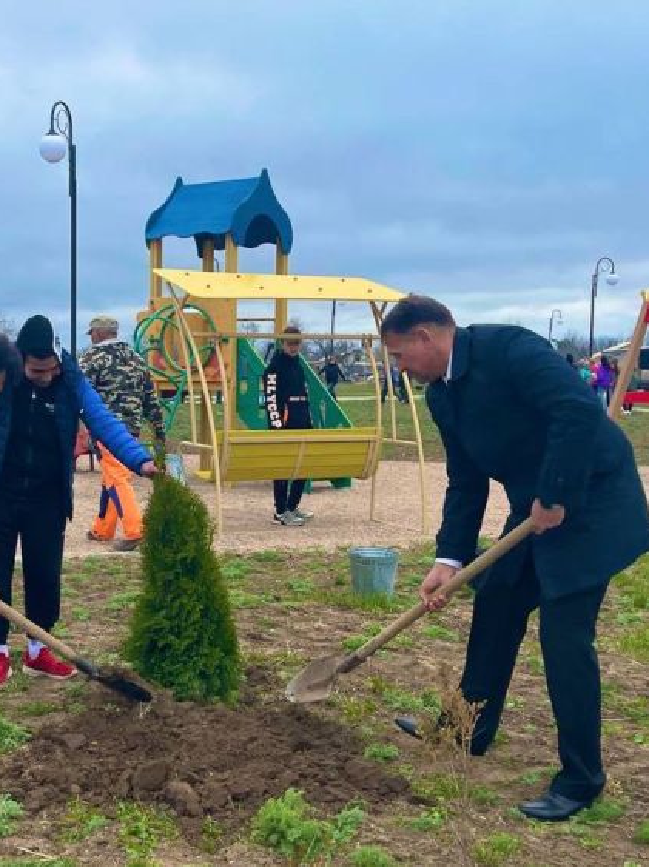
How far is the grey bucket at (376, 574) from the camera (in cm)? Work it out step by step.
Edges: (373, 546), (373, 597)
Actual size ≈ 30.4 cm
Size in pixels = 597 − 546 = 51 px
Focal length ≈ 1100 px
Distance = focal length × actual size / size in pixels = 1100 × 30.4 / 51 = 655.7 cm
